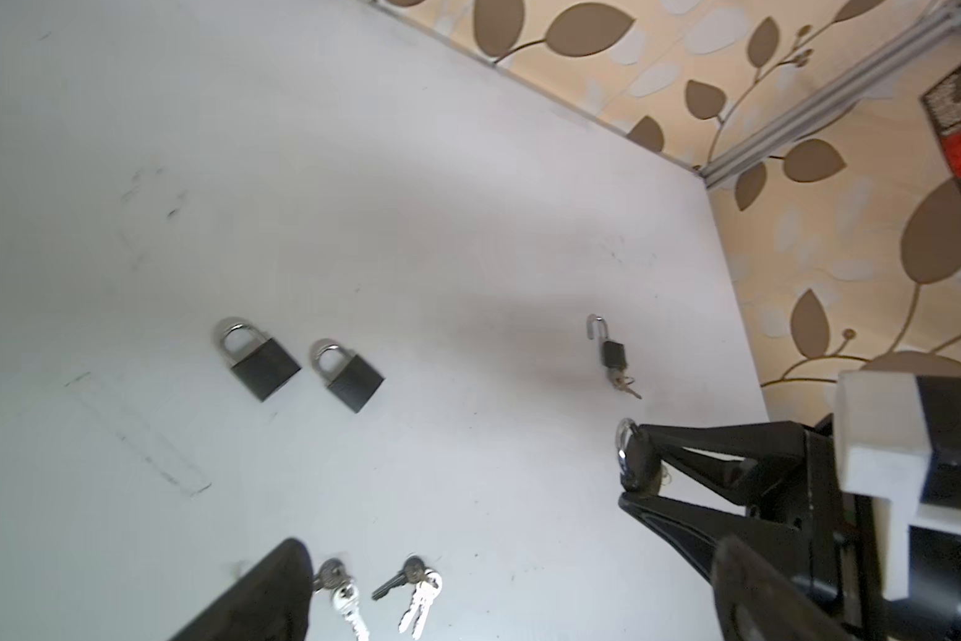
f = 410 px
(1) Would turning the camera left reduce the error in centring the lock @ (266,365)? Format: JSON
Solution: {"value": "yes"}
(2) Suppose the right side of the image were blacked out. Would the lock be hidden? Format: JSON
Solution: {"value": "no"}
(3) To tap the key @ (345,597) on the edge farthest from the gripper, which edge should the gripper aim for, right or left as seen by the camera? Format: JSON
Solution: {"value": "left"}
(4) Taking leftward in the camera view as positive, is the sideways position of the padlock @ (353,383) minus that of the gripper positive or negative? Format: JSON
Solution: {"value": "positive"}
